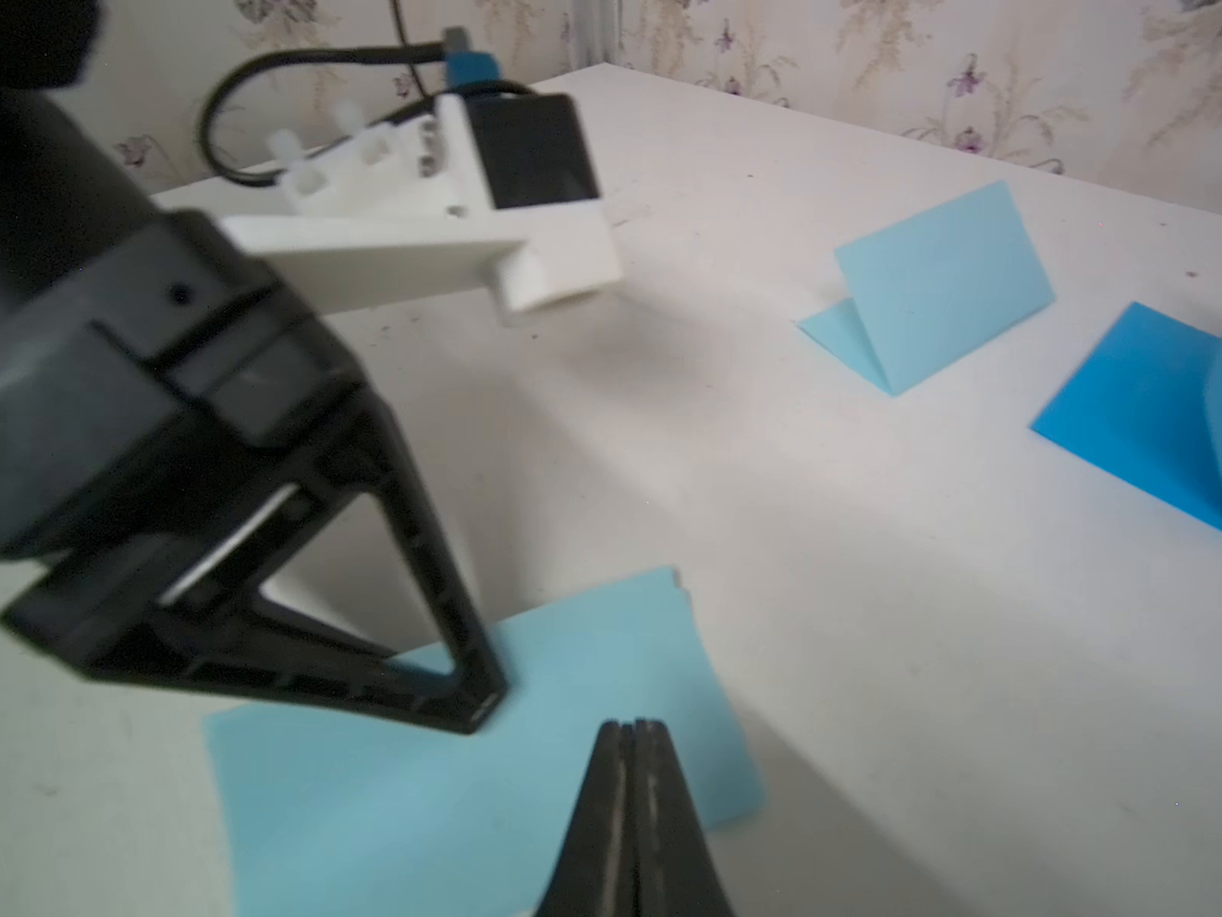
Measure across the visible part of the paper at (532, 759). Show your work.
Physical size ≈ 12.3 cm
Edges: (231, 859), (724, 696)
Size in pixels = √((724 − 231)² + (859 − 696)²) = 519 px
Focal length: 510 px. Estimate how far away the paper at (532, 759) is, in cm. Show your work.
Distance from the camera = focal length × physical size / size in pixels = 510 × 12.3 / 519 = 12.1 cm
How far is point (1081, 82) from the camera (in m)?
0.35
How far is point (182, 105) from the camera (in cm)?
41.4
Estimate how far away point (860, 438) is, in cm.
20.0
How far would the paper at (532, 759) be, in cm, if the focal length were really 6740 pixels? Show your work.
Distance from the camera = focal length × physical size / size in pixels = 6740 × 12.3 / 519 = 159.7 cm
